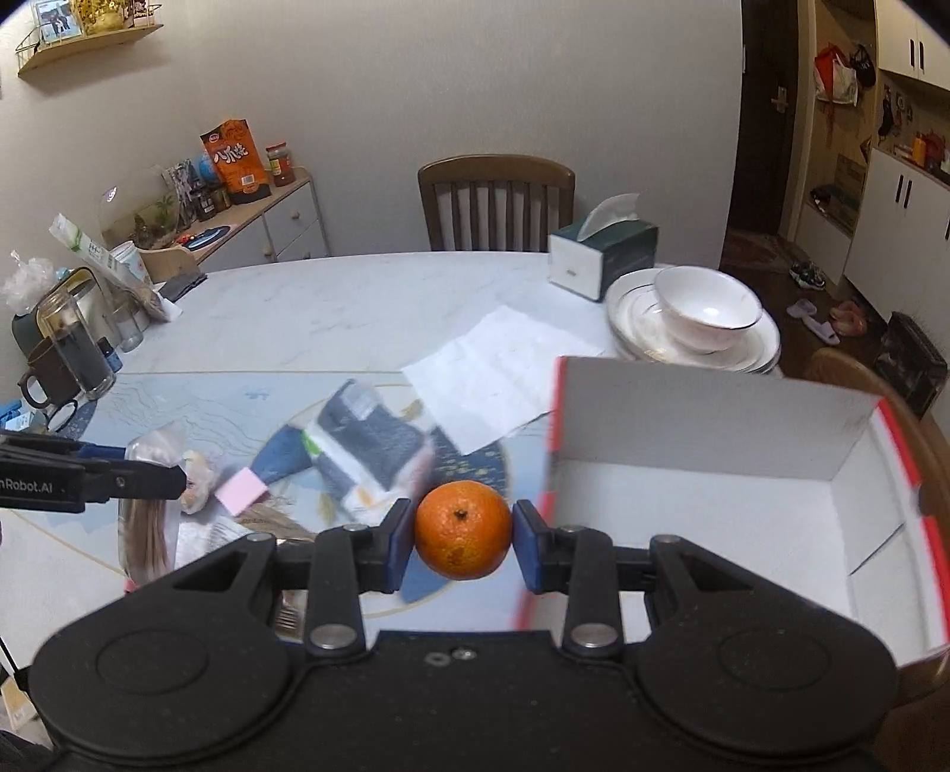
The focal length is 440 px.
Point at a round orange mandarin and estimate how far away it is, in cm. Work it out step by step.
Position in the image: (464, 530)
Edges: (463, 480), (463, 580)
Size in the image = 580 - 480 = 100 px
Real size ~ 3.2 cm
Depth = focal length * real size / size in the image = 440 * 3.2 / 100 = 14.1 cm
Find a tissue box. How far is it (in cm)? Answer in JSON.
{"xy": [600, 259], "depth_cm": 49.6}
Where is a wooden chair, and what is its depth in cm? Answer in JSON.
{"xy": [496, 202], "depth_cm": 119.7}
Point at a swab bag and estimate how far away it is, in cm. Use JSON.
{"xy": [146, 535], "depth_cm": 16.3}
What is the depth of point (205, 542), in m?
0.307
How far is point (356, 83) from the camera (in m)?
0.983
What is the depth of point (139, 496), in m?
0.150
